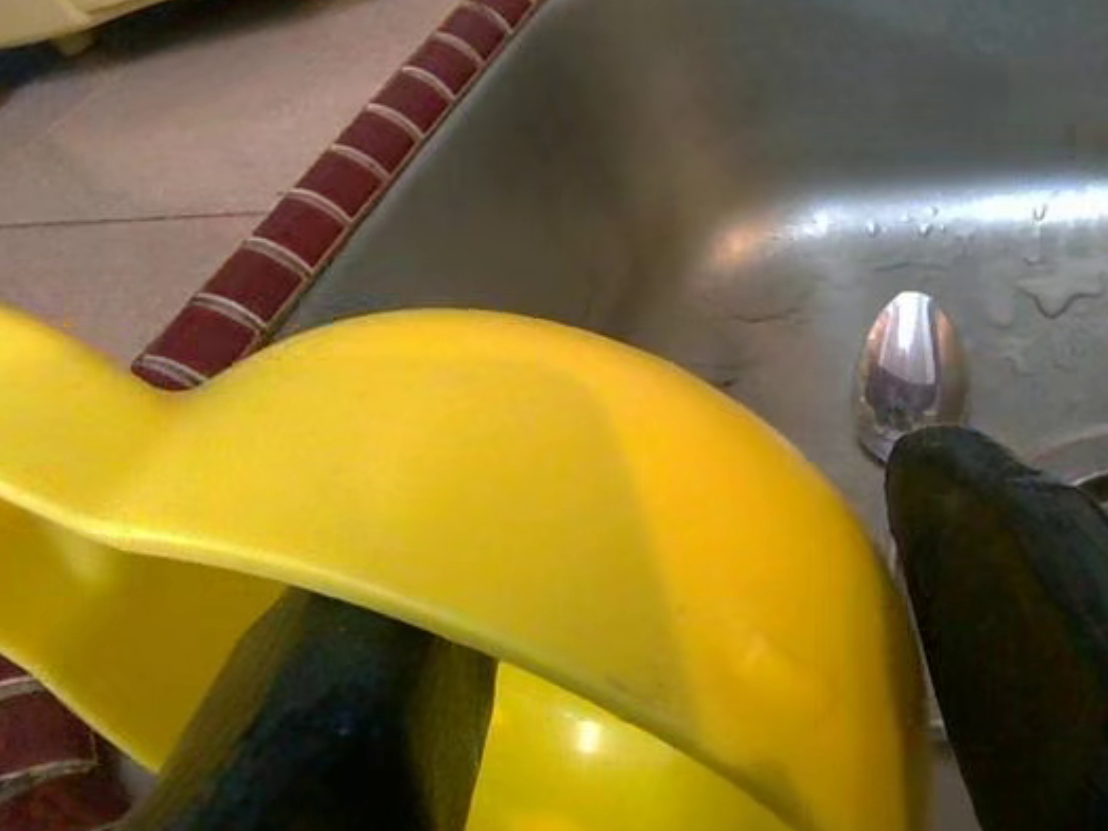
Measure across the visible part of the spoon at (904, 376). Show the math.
Physical size ≈ 3.7 cm
Edge pixels: (857, 376), (965, 376)
Size in pixels = 965 - 857 = 108 px
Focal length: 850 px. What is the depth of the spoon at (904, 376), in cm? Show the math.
Depth = focal length × physical size / size in pixels = 850 × 3.7 / 108 = 29.1 cm
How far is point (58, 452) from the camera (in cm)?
6.4
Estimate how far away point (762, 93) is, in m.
0.320
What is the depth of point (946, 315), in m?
0.324
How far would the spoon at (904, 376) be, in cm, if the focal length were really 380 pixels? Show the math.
Depth = focal length × physical size / size in pixels = 380 × 3.7 / 108 = 13.0 cm
